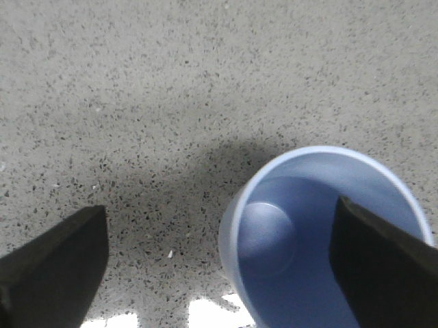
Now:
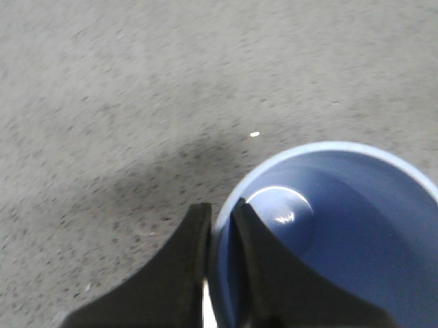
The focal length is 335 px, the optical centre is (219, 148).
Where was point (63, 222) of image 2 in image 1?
[152, 182]
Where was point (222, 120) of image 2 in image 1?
[323, 107]
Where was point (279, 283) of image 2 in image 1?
on the gripper
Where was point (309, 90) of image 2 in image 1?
[417, 92]
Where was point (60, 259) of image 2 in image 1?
[145, 220]
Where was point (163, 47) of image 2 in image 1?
[272, 23]
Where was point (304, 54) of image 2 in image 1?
[416, 54]
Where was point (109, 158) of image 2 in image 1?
[206, 125]
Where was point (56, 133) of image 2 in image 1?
[156, 91]
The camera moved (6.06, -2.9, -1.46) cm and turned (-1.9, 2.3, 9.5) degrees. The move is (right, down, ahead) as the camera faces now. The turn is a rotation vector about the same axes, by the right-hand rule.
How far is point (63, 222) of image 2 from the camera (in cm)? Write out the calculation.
In image 1: (152, 182)
Lens distortion: small
Without the rotation = (152, 182) rotated by (1.9, -2.3, -9.5) degrees = (144, 183)
Disparity in x = 144 - 63 = 81 px
Pixels from centre = 144 - 219 = -75 px
Depth = (focal length · move right - pixels from centre · move ahead) / disparity = (335 · 6.06 - (-75) · (-1.46)) / 81 = (2030.1 - 109.5) / 81 = 1920.6 / 81 = 23.7 cm
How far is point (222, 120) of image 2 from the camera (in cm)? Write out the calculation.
In image 1: (323, 107)
Lens distortion: small
Without the rotation = (323, 107) rotated by (1.9, -2.3, -9.5) degrees = (300, 81)
Disparity in x = 300 - 222 = 78 px
Pixels from centre = 300 - 219 = 81 px
Depth = (focal length · move right - pixels from centre · move ahead) / disparity = (335 · 6.06 - 81 · (-1.46)) / 78 = (2030.1 - (-118.26)) / 78 = 2148.36 / 78 = 27.5 cm
